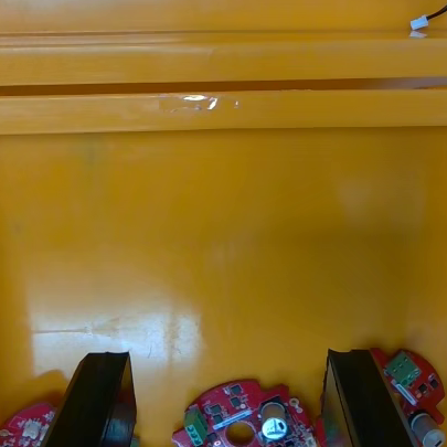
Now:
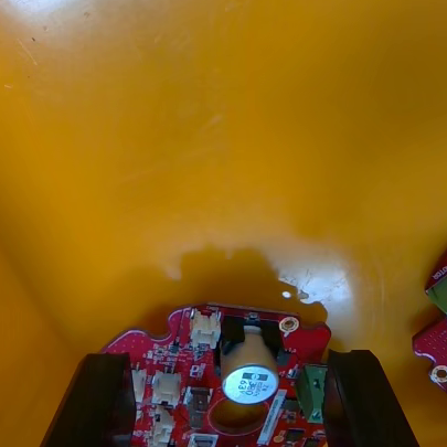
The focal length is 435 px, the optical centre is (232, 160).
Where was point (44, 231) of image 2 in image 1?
[13, 341]
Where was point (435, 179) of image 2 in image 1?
[200, 367]
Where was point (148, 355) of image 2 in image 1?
[44, 415]
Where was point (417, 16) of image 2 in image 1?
[208, 308]
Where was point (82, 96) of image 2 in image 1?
[59, 293]
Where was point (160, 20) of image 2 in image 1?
[106, 277]
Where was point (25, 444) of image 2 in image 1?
out of view
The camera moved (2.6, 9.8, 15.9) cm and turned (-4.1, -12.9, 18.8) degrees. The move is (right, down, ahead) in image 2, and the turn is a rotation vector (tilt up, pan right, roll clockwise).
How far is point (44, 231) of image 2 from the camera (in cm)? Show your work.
In image 1: (13, 341)
Lens distortion: small
Without the rotation = (13, 341) rotated by (4.1, 12.9, -18.8) degrees = (184, 335)
Disparity in x = 184 - 44 = 140 px
Pixels from centre = 184 - 232 = -48 px
Depth = (focal length × move right - pixels from centre × move ahead) / disparity = (435 × 2.6 - (-48) × 15.9) / 140 = (1131 - (-763.2)) / 140 = 1894.2 / 140 = 13.5 cm
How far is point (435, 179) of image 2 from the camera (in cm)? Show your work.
In image 1: (200, 367)
Lens distortion: small
Without the rotation = (200, 367) rotated by (4.1, 12.9, -18.8) degrees = (360, 318)
Disparity in y = 318 - 179 = 139 px
Pixels from centre = 318 - 160 = 158 px
Depth = (focal length × move down - pixels from centre × move ahead) / disparity = (435 × 9.8 - 158 × 15.9) / 139 = (4263 - 2512.2) / 139 = 1750.8 / 139 = 12.6 cm
